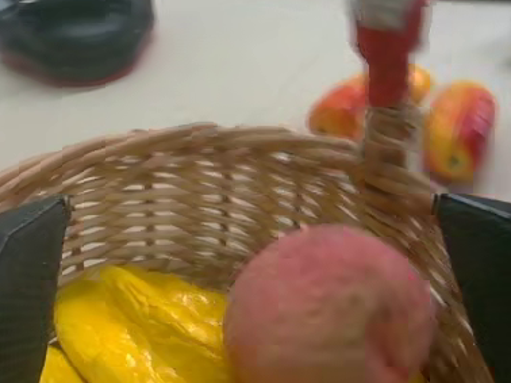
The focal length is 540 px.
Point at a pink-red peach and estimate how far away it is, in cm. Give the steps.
Location: (329, 330)
Edges: (237, 278), (410, 380)
Span in the image = √((410 − 237)² + (380 − 278)²) = 201 px
Real span ≈ 6.2 cm
Depth = focal length × real span ÷ span in the image = 540 × 6.2 ÷ 201 = 16.7 cm
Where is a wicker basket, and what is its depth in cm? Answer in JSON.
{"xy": [165, 173], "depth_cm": 23.2}
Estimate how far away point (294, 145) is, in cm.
20.6
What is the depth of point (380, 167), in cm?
18.7
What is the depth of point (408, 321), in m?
0.154
